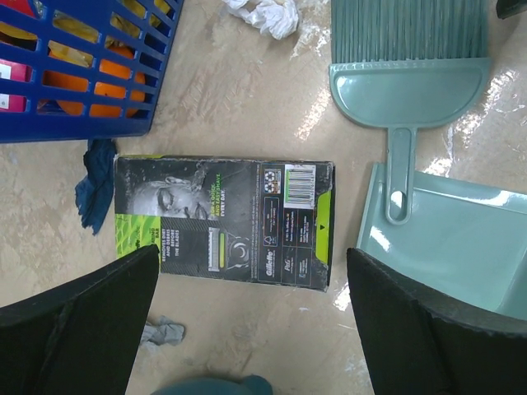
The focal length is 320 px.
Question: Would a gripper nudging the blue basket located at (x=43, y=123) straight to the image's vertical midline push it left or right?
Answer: right

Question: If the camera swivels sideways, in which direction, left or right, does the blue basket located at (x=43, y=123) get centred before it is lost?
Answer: left

